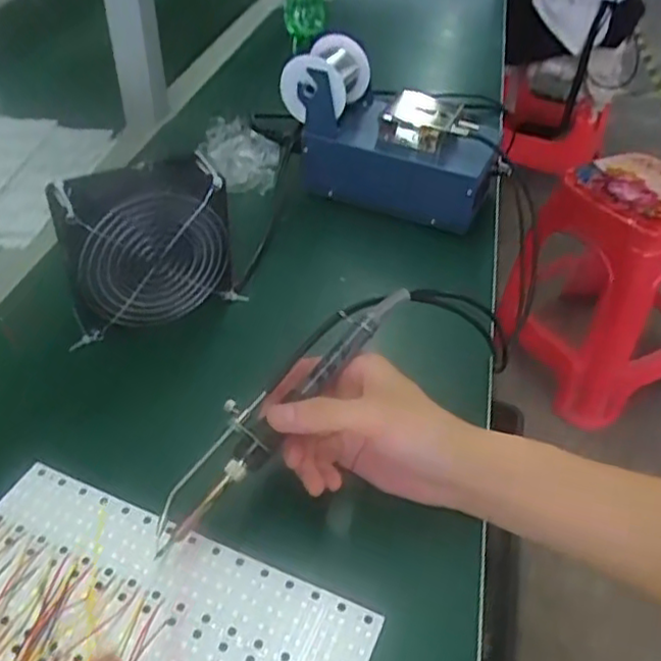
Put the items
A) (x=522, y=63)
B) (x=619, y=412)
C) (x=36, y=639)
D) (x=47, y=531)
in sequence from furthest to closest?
(x=522, y=63)
(x=619, y=412)
(x=47, y=531)
(x=36, y=639)

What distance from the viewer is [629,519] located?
1.260 ft

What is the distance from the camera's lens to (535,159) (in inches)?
79.78

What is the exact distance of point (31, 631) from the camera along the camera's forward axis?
358 millimetres

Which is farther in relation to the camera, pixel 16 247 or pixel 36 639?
pixel 16 247

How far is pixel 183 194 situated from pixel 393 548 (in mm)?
282

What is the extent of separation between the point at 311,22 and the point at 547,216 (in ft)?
1.925

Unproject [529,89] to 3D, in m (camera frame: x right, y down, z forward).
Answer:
(0.627, -0.758, 2.141)

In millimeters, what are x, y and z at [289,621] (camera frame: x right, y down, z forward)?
(-22, 157, 368)

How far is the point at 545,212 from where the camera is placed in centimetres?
134.8

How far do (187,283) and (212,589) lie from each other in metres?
0.239

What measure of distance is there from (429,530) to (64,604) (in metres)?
0.215

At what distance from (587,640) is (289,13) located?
1110 millimetres

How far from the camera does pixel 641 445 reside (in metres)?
1.567

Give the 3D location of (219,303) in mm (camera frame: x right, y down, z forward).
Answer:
(-91, -22, 558)

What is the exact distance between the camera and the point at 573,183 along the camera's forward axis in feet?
4.556

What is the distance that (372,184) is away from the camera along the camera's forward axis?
66.1 centimetres

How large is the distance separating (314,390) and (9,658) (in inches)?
8.31

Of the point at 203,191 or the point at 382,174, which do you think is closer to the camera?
the point at 203,191

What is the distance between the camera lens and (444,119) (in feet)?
2.130

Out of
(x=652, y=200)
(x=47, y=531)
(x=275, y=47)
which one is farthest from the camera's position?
(x=652, y=200)

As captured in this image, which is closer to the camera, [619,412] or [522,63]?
[619,412]

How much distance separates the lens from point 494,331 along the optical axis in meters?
0.505
